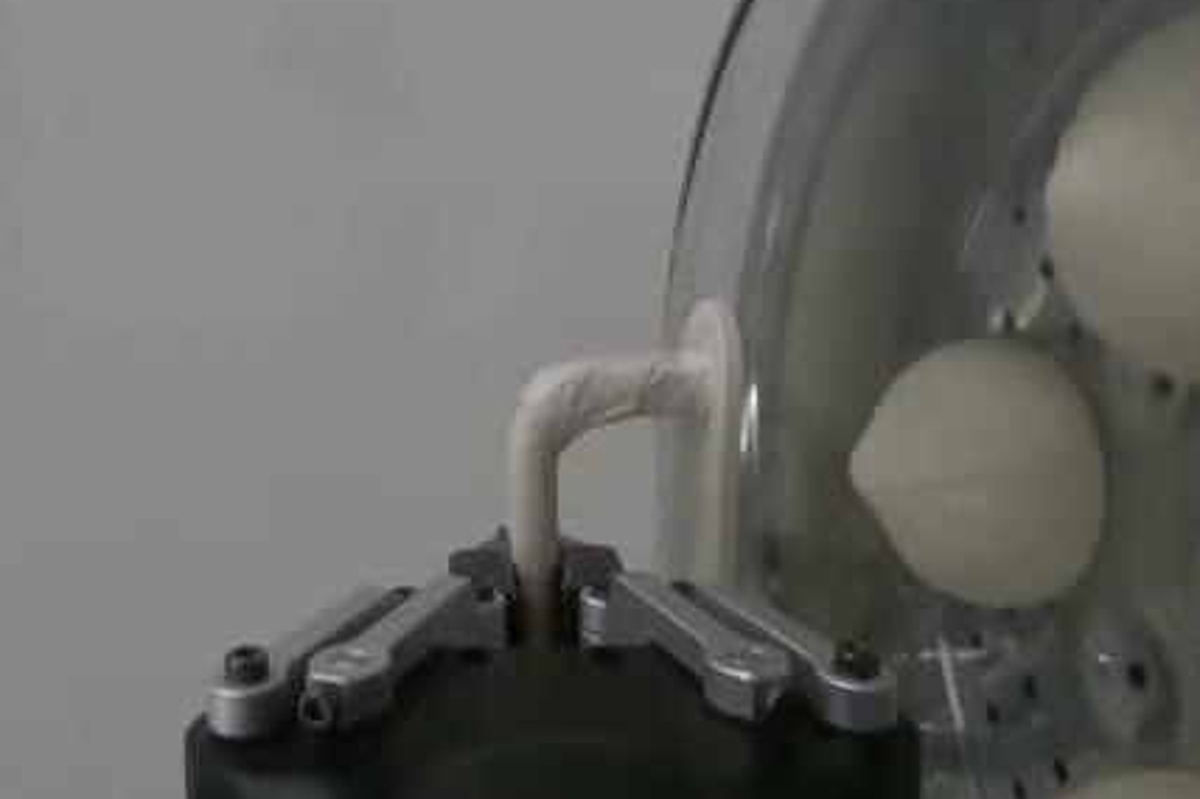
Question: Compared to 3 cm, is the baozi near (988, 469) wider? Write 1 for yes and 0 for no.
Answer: 1

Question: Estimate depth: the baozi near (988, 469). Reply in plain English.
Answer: Looking through the camera, the baozi near (988, 469) is about 25.3 cm away.

